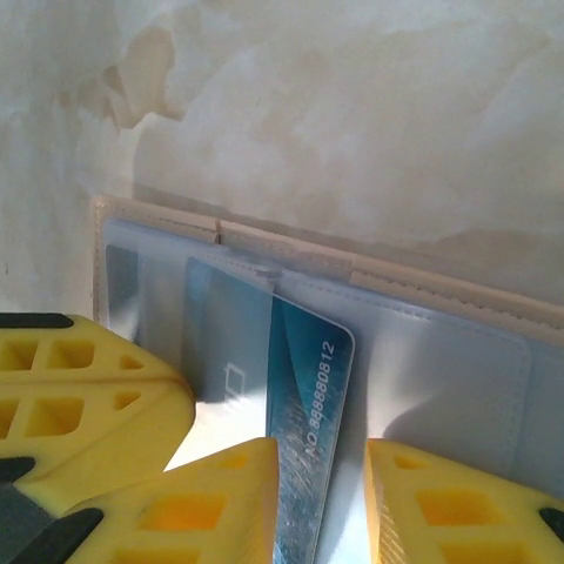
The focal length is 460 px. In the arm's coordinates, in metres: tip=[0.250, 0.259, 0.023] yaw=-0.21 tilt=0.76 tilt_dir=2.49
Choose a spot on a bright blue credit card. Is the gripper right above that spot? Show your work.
Bright blue credit card: pixel (310, 357)
Where the gripper would land: (338, 451)
Error right in the image: about -0.006 m
Error up in the image: about 0.020 m
Image right, in the arm's axes = (cos(yaw), sin(yaw)) = (cos(-0.21), sin(-0.21)) = (0.978, -0.208)
Image up, in the arm's axes = (-sin(yaw), cos(yaw)) = (0.208, 0.978)
Move = error right * image right + error up * image up = -0.006 * (0.978, -0.208) + 0.020 * (0.208, 0.978) = (-0.002, 0.021) m
New position = tip + move = (0.250, 0.259) + (-0.002, 0.021) = (0.248, 0.280) m
Length of the move = sqrt((-0.002)^2 + 0.021^2) = 0.021 m
Lined up (within 0.02 m)? 0.021 >= 0.02, so no
